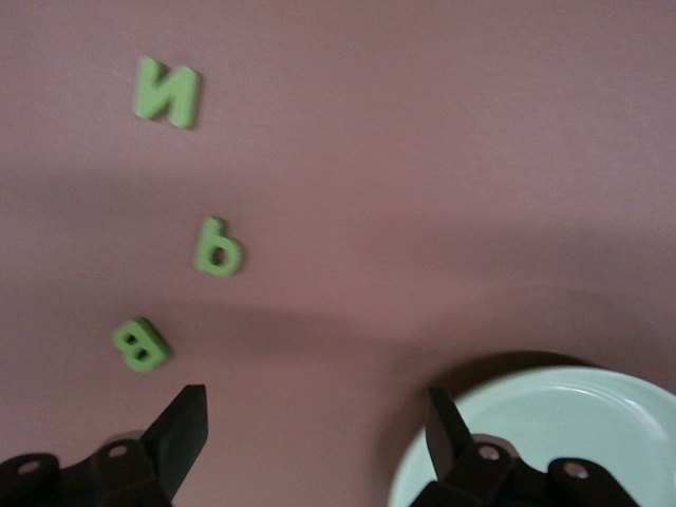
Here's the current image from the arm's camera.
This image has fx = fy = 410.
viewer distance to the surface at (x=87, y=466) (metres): 0.106
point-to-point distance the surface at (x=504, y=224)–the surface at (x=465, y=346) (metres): 0.077
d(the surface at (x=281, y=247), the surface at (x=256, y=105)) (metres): 0.081
